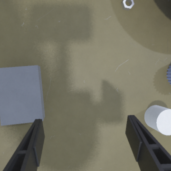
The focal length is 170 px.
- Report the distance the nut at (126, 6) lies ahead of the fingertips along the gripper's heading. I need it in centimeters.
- 13.1 cm.
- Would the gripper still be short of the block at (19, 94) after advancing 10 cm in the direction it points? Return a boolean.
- False
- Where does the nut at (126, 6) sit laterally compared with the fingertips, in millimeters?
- Right: 58 mm.
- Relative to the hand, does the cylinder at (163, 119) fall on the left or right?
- Right.
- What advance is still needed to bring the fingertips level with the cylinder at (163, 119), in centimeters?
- 5.5 cm.
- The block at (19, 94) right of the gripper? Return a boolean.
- False
